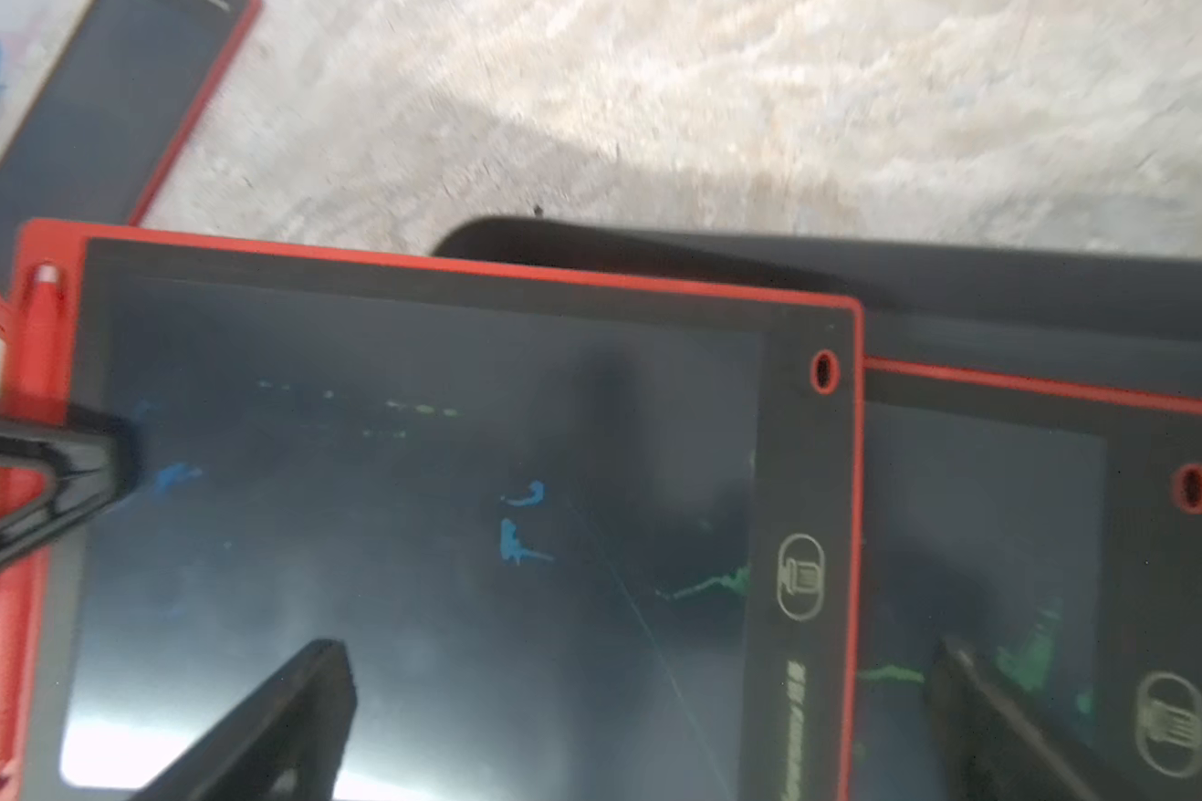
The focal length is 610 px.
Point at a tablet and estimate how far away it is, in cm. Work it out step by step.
Location: (522, 478)
Opposite edges: (79, 532), (853, 606)
Size in the image = sqrt((853 - 79)^2 + (606 - 532)^2) = 778 px
Physical size ≈ 19.9 cm
Distance from the camera = focal length * physical size / size in the image = 610 * 19.9 / 778 = 15.6 cm
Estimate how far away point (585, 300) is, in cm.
16.5
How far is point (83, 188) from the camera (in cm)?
35.9
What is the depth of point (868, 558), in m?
0.176
